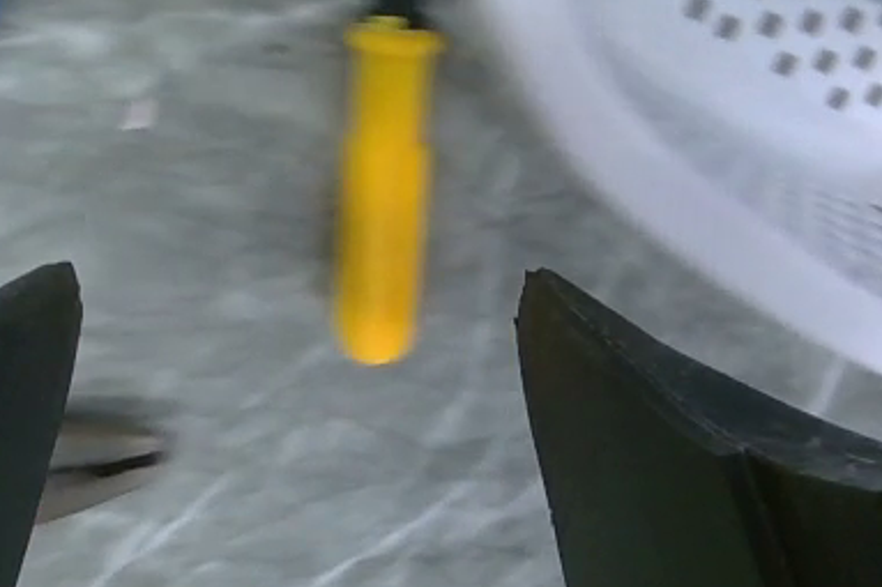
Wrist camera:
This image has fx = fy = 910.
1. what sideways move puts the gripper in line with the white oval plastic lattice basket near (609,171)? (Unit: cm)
Right: 5.2 centimeters.
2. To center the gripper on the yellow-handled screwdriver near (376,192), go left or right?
Right.
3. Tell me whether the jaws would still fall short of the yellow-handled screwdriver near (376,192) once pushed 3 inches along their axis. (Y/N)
N.
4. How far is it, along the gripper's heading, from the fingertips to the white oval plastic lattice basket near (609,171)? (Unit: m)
Approximately 0.015 meters.
